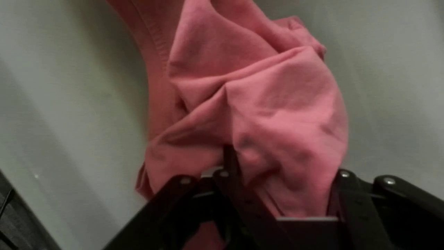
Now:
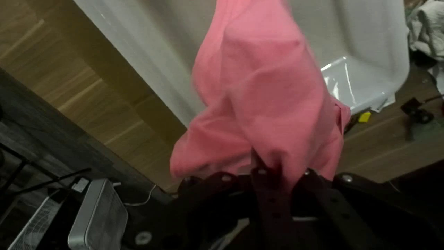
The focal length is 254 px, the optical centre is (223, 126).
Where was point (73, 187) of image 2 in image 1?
out of view
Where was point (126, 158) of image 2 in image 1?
out of view
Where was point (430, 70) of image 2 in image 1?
out of view
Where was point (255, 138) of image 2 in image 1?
moved
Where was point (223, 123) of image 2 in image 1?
moved
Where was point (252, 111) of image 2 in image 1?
moved
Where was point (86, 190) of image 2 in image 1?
out of view
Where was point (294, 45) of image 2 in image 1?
moved
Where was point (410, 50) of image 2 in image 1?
out of view
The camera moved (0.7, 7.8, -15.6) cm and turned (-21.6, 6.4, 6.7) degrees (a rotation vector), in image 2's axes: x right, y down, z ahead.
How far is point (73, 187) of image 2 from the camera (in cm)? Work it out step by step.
Same point in image 1: out of view, so can't triangulate
Depth by eye ≈ 196.5 cm
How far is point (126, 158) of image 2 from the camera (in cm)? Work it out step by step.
Same point in image 1: out of view, so can't triangulate
Depth by eye ≈ 85.2 cm
